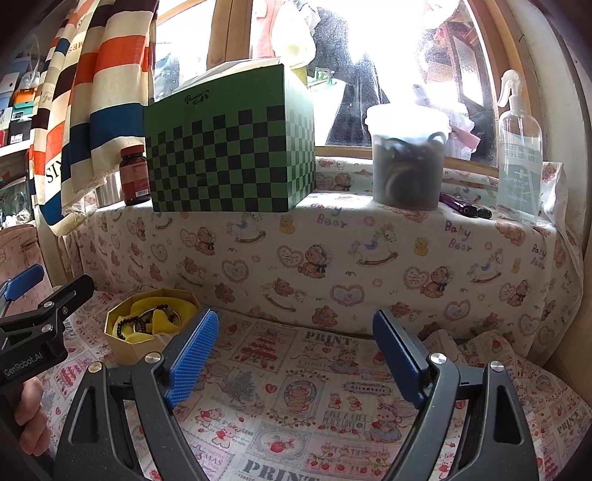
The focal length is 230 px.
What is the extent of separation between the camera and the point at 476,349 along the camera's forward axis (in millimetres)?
183

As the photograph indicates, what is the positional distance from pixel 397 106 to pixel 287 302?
24.3 centimetres

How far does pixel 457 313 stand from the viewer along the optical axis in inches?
8.06

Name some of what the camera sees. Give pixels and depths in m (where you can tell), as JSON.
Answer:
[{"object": "spray bottle", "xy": [520, 148]}, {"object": "lidded tub", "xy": [407, 159], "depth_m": 0.188}, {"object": "box", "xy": [129, 349], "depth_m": 0.155}]

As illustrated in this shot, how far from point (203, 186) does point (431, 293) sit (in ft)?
0.849

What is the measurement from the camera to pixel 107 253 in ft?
1.128

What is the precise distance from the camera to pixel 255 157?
0.591 feet

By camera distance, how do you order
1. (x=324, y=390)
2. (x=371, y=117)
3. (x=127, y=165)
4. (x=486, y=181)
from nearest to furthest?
(x=324, y=390) < (x=371, y=117) < (x=486, y=181) < (x=127, y=165)

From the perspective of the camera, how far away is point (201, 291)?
295 mm

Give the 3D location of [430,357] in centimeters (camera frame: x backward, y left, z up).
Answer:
(-6.8, -5.0, -4.0)

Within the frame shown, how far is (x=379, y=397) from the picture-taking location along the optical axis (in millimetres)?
161

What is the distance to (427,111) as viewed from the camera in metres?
0.160

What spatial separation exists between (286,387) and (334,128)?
0.703m

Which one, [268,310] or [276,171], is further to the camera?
[268,310]

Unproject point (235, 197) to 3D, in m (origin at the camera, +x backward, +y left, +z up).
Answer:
(-0.201, 0.056, 0.049)

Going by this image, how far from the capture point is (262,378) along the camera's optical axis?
189mm

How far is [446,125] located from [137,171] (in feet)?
1.426

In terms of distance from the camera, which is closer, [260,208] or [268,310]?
[260,208]
